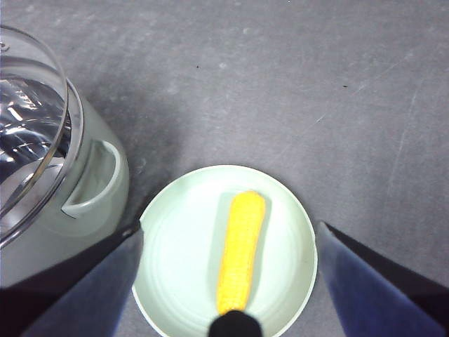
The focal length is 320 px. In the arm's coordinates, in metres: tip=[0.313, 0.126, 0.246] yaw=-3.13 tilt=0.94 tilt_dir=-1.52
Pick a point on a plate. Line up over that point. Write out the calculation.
Plate: at (184, 220)
Where the gripper would land: (238, 307)
Offset right in the picture ≈ -0.063 m
Offset up in the picture ≈ 0.099 m
Picture right, in the arm's axes = (cos(yaw), sin(yaw)) = (cos(-3.13), sin(-3.13)) = (-1.000, -0.012)
Picture up, in the arm's axes = (-sin(yaw), cos(yaw)) = (0.012, -1.000)
Move = offset right × picture right + offset up × picture up = -0.063 × (-1.000, -0.012) + 0.099 × (0.012, -1.000) = (0.064, -0.098) m
Target = tip + move = (0.313, 0.126) + (0.064, -0.098) = (0.377, 0.028) m
Length of the move = √(0.064² + (-0.098)²) = 0.117 m
Lined up already (within 0.02 m)? 0.117 ≥ 0.02, so no
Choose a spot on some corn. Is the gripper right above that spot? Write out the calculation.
Corn: at (247, 212)
Where the gripper would land: (238, 307)
Offset right in the picture ≈ 0.011 m
Offset up in the picture ≈ 0.092 m
Picture right, in the arm's axes = (cos(yaw), sin(yaw)) = (cos(-3.13), sin(-3.13)) = (-1.000, -0.012)
Picture up, in the arm's axes = (-sin(yaw), cos(yaw)) = (0.012, -1.000)
Move = offset right × picture right + offset up × picture up = 0.011 × (-1.000, -0.012) + 0.092 × (0.012, -1.000) = (-0.010, -0.092) m
Target = tip + move = (0.313, 0.126) + (-0.010, -0.092) = (0.303, 0.034) m
Length of the move = √((-0.010)² + (-0.092)²) = 0.093 m
Lined up (within 0.02 m)? 0.093 ≥ 0.02, so no
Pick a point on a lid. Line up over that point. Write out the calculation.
Lid: at (33, 83)
Where the gripper would land: (238, 307)
Offset right in the picture ≈ -0.224 m
Offset up in the picture ≈ 0.215 m
Picture right, in the arm's axes = (cos(yaw), sin(yaw)) = (cos(-3.13), sin(-3.13)) = (-1.000, -0.012)
Picture up, in the arm's axes = (-sin(yaw), cos(yaw)) = (0.012, -1.000)
Move = offset right × picture right + offset up × picture up = -0.224 × (-1.000, -0.012) + 0.215 × (0.012, -1.000) = (0.227, -0.212) m
Target = tip + move = (0.313, 0.126) + (0.227, -0.212) = (0.540, -0.086) m
Length of the move = √(0.227² + (-0.212)²) = 0.311 m
Lined up already (within 0.02 m)? 0.311 ≥ 0.02, so no
